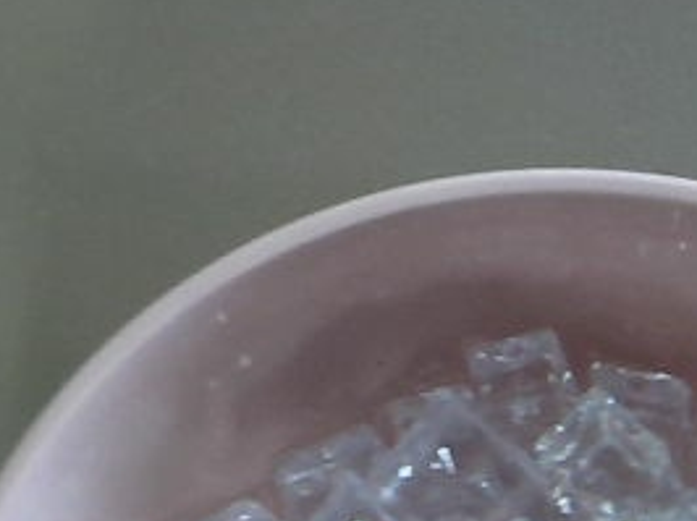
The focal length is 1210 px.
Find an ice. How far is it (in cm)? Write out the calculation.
Position in the image: (517, 375)
Edges: (506, 339), (541, 432)
Size in pixels = sqrt((541 - 506)**2 + (432 - 339)**2) = 99 px
Real size ~ 2.0 cm
Distance from the camera = focal length * real size / size in pixels = 1210 * 2.0 / 99 = 24.4 cm
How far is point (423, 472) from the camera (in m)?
0.230
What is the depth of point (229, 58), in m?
0.290
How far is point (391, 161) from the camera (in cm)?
28.1
